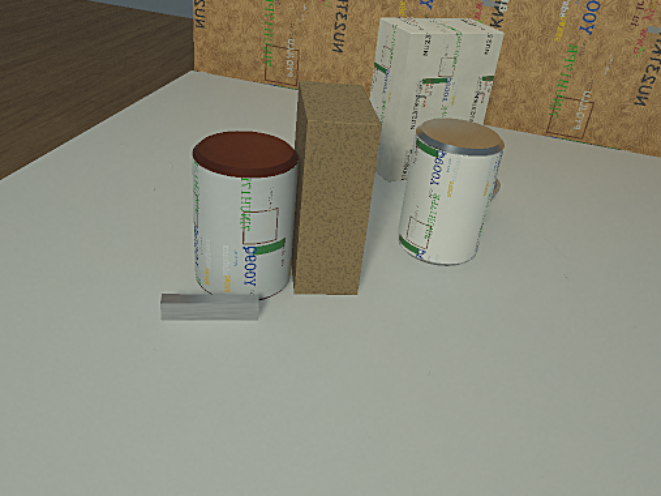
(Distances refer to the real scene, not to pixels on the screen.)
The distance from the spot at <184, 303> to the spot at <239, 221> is 70 mm.
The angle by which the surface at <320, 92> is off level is 0°.
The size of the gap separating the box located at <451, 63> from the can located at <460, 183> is 94 mm.
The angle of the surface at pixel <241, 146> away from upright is 90°.
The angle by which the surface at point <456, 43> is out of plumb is 0°.
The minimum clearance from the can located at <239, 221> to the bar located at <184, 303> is 6 mm.
